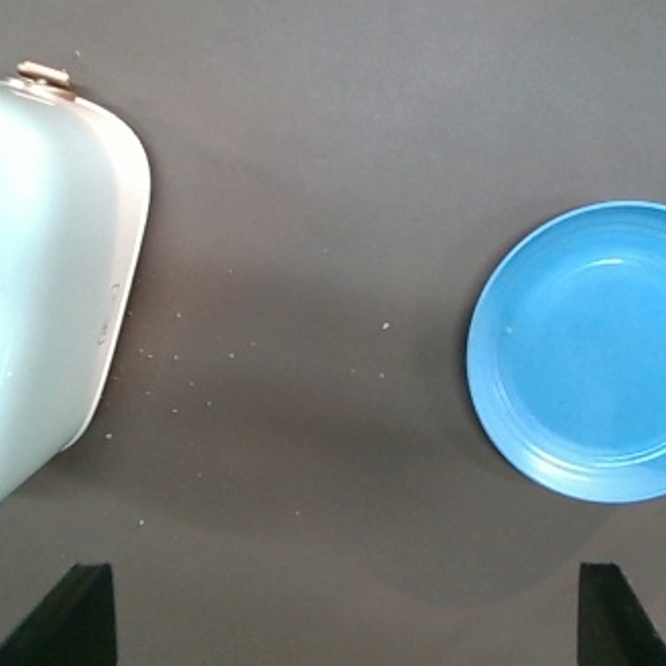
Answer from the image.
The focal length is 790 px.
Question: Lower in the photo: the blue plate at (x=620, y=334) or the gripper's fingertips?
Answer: The gripper's fingertips are lower in the photo.

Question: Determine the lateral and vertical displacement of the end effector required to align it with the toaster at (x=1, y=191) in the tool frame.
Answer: It's 6.5 inches to the left and 3.4 inches up in the gripper's frame.

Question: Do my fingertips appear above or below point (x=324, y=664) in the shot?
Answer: The fingertips appear above point (x=324, y=664) in the shot.

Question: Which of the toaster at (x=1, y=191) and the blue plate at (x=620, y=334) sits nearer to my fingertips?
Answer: The nearer one: the toaster.

